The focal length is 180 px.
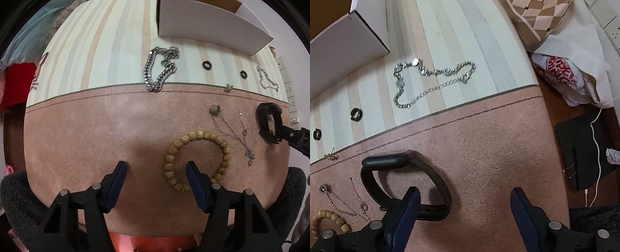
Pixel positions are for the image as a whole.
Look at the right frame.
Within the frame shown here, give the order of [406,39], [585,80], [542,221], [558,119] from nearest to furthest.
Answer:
[542,221], [406,39], [585,80], [558,119]

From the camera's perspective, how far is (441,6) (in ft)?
0.556

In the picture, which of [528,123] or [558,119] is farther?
[558,119]

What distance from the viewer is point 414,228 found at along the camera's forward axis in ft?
0.439

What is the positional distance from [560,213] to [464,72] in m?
0.156

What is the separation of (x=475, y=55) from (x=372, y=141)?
124 millimetres

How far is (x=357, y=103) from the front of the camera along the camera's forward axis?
0.512 ft

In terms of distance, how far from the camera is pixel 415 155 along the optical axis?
13.0 cm

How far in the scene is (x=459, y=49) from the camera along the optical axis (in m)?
0.157

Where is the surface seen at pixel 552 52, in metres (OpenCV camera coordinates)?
(0.268, -0.235, 0.464)

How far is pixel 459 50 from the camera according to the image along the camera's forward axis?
0.157m

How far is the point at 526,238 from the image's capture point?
7.3 centimetres

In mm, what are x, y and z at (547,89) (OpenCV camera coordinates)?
(306, -142, 599)

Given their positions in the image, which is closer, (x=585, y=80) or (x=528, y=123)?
(x=528, y=123)

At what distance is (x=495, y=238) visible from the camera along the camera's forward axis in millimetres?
129

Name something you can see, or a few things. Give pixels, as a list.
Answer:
- black watch band (406, 182)
- open white box (324, 48)

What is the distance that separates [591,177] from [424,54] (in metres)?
0.671

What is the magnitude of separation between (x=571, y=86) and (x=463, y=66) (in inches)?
17.65
